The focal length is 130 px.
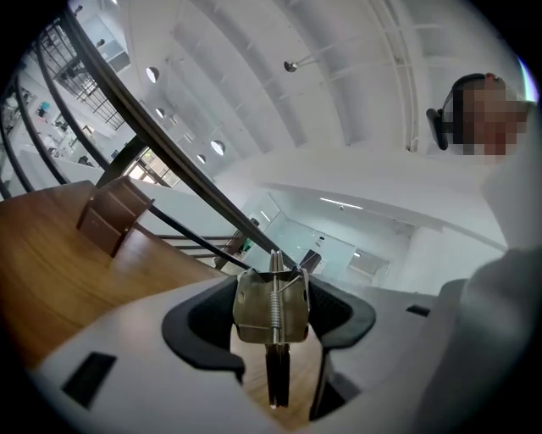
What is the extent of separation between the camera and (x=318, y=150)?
2.785m

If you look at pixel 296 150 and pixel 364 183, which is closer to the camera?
pixel 364 183

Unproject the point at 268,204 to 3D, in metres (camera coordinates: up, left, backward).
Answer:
(0.373, 0.108, -4.184)

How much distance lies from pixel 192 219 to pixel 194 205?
219 mm

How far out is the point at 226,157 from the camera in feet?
20.356

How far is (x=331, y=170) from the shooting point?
2.114 meters

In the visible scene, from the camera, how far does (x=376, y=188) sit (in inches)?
56.26

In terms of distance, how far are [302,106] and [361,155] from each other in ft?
5.534

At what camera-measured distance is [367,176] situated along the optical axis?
1.607 metres

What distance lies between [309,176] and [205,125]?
5.362 m

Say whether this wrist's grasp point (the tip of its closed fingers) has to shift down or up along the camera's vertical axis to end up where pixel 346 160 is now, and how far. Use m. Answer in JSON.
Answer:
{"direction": "up", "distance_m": 1.080}

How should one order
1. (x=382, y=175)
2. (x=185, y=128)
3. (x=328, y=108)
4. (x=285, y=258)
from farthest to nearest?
(x=185, y=128) > (x=328, y=108) > (x=382, y=175) > (x=285, y=258)

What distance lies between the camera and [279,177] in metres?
2.935

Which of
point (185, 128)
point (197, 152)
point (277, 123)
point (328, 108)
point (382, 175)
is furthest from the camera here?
point (197, 152)

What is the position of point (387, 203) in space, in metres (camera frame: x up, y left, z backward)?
(0.148, -1.412, -1.234)

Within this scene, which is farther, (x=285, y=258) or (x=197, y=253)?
(x=197, y=253)

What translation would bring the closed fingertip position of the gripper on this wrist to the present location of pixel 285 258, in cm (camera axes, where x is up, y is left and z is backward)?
(-27.6, -10.3, -83.4)

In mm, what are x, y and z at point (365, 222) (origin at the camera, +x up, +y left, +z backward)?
(-181, -2604, -3066)

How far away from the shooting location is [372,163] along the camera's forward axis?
66.45 inches

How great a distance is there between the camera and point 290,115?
2693 mm

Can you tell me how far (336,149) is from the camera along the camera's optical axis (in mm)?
2418

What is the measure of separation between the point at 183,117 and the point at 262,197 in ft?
18.824

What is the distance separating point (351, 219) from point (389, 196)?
2.247 meters

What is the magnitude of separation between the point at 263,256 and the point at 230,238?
6.513 ft

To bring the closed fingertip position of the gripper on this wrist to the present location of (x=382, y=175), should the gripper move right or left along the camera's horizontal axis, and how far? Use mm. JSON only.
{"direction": "right", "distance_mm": 1607}

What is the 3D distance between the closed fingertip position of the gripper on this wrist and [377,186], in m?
2.020

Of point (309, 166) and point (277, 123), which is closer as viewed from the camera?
point (309, 166)
